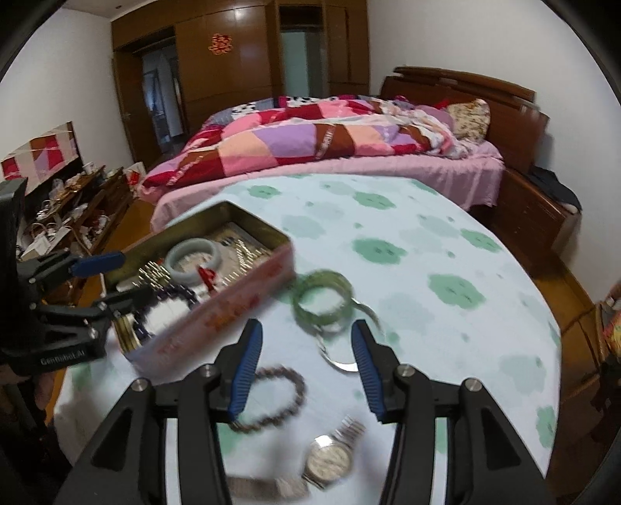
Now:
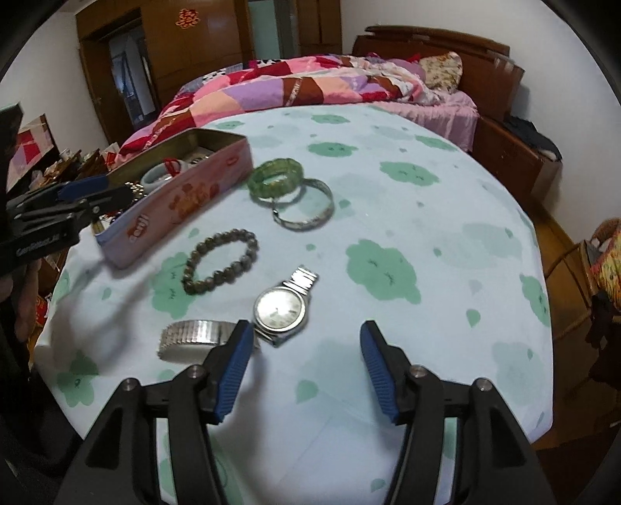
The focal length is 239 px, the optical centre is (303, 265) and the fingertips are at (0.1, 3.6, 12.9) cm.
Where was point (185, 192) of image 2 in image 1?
[222, 308]
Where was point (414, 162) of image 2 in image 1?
[461, 274]
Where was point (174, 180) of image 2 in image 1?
[210, 300]
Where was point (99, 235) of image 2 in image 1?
[127, 354]
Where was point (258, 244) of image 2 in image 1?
[306, 387]
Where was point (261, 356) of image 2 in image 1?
[310, 498]
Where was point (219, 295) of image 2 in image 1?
[268, 439]
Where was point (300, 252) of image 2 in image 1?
[348, 399]
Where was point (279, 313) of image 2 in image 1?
[328, 465]
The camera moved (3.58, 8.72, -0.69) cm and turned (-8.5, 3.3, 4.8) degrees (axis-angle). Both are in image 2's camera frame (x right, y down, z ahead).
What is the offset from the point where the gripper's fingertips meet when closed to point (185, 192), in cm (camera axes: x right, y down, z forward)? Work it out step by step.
In image 1: (222, 308)
Lens distortion: too large to triangulate
Depth by eye ≈ 20.8 cm
Right of the camera ≈ -11.7 cm
Down from the camera ≈ -7.3 cm
From the fingertips = (right, down, depth) - fingertips = (-11.7, -7.3, 20.8) - (0.1, 3.6, 12.9) = (-11.8, -10.9, 7.9) cm
Would the fingertips close on that exact spot? no
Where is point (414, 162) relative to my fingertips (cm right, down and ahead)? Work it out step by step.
In image 1: (461, 274)
Lens distortion: too large to triangulate
Depth by eye ≈ 25.5 cm
Right of the camera ≈ 13.9 cm
Down from the camera ≈ -12.8 cm
From the fingertips = (right, down, depth) - fingertips = (13.9, -12.8, 25.5) - (0.1, 3.6, 12.9) = (13.8, -16.4, 12.6) cm
Would the fingertips close on that exact spot? no
